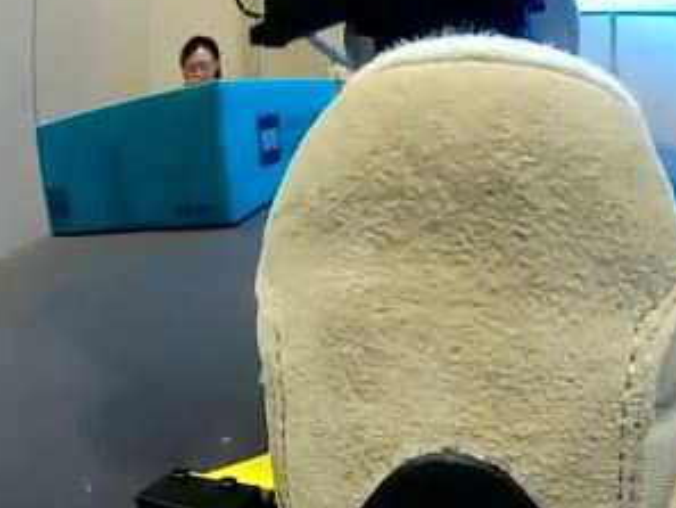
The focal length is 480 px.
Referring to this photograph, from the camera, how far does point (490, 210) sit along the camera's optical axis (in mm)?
65

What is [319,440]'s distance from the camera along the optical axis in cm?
7.4

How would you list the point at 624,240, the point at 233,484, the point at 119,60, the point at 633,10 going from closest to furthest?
1. the point at 624,240
2. the point at 233,484
3. the point at 633,10
4. the point at 119,60

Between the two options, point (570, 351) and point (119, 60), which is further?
point (119, 60)

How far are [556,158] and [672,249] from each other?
0.024m

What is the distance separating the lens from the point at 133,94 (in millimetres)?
2295

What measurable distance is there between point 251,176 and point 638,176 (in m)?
0.470

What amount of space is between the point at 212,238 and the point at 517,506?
1.373 ft

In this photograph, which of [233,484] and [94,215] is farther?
[94,215]

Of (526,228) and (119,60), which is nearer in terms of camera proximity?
(526,228)

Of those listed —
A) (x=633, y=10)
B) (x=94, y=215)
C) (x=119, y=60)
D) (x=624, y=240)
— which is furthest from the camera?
(x=119, y=60)

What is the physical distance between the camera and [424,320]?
68 mm

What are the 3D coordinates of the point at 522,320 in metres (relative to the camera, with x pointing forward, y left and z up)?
(0.064, -0.026, -0.009)

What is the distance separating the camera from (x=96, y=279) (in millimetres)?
376

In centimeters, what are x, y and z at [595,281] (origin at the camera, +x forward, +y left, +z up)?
(6.2, -3.6, -0.4)

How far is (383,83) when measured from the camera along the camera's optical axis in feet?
0.236

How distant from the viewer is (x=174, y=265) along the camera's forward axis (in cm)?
38.3

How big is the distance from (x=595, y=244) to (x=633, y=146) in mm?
17

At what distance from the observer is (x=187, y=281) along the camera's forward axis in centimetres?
34.4

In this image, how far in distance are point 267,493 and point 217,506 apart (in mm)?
14

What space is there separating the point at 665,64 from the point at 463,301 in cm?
228.4

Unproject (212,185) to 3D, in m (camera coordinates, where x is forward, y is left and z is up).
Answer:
(0.466, 0.127, 0.066)

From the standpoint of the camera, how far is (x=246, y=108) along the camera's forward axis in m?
0.486
